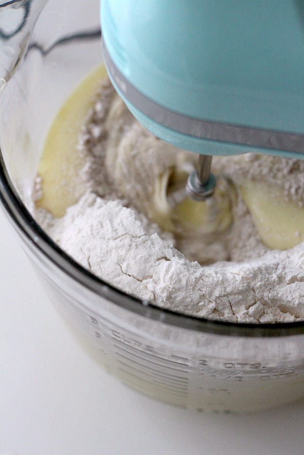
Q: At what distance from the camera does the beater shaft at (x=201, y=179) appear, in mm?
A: 516
